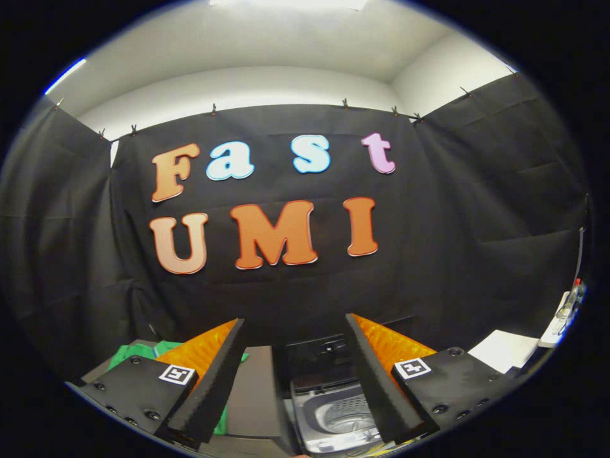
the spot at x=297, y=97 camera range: 127.9cm
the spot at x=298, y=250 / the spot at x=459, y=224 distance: 103.0cm
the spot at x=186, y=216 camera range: 94.1cm
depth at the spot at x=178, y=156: 99.0cm
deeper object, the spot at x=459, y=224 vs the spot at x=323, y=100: the spot at x=323, y=100
